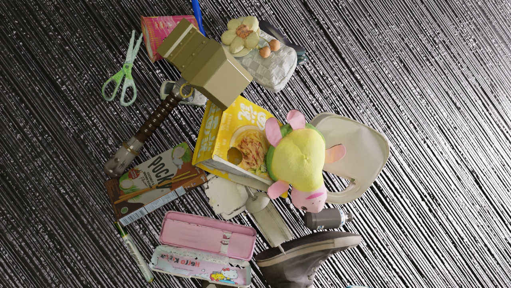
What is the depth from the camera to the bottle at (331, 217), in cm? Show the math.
Opposite edges: (303, 220), (353, 216)
Physical span across the view: about 11.2 cm
Span in pixels = sqrt((353 - 303)^2 + (220 - 216)^2) = 50 px
Focal length: about 370 px
Distance from the camera = focal length * physical span / span in pixels = 370 * 11.2 / 50 = 82.9 cm
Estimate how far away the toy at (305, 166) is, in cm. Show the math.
Opposite edges: (300, 111), (300, 210)
Physical span across the view: about 20.0 cm
Span in pixels = 210 - 111 = 99 px
Distance from the camera = focal length * physical span / span in pixels = 370 * 20.0 / 99 = 74.7 cm
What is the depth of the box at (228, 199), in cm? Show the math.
Opposite edges: (202, 185), (246, 200)
Physical span across the view: about 9.8 cm
Span in pixels = sqrt((246 - 202)^2 + (200 - 185)^2) = 46 px
Distance from the camera = focal length * physical span / span in pixels = 370 * 9.8 / 46 = 78.8 cm
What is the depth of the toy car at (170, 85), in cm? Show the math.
Opposite edges: (159, 89), (207, 98)
Physical span across the view: about 10.6 cm
Span in pixels = sqrt((207 - 159)^2 + (98 - 89)^2) = 49 px
Distance from the camera = focal length * physical span / span in pixels = 370 * 10.6 / 49 = 80.0 cm
